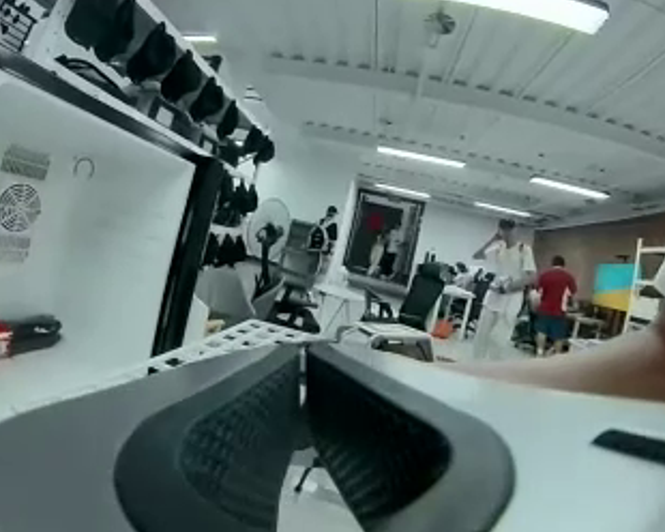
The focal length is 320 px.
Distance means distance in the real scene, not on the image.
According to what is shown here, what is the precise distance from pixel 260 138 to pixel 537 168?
4.097m

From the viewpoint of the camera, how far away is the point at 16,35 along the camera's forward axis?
3099 millimetres

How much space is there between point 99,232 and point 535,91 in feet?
11.225

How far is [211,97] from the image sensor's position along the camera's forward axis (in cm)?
140.6

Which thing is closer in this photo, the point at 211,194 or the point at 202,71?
the point at 211,194

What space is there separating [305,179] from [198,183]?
4.004 m

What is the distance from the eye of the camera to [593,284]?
466.1 cm

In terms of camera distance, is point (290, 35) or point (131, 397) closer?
point (131, 397)

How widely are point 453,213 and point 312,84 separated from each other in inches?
119.68

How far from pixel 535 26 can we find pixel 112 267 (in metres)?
2.716

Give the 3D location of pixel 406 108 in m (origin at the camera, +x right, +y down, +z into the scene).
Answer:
(0.894, -1.789, 3.422)

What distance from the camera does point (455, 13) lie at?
5.768 ft

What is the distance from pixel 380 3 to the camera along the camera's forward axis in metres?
1.817

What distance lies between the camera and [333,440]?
0.338 feet

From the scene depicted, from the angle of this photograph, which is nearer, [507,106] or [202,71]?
[202,71]

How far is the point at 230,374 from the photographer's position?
90mm

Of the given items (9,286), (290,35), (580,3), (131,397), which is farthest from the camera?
(290,35)

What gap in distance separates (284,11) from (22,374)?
2807 mm

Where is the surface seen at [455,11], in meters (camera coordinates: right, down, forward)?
(0.906, -1.690, 1.737)

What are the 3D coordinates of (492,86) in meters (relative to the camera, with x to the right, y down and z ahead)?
(1.568, -1.622, 2.627)

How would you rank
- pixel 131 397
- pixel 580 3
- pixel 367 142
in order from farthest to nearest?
pixel 367 142
pixel 580 3
pixel 131 397

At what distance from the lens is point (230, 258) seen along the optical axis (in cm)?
233.2

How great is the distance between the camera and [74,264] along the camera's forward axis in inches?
20.48
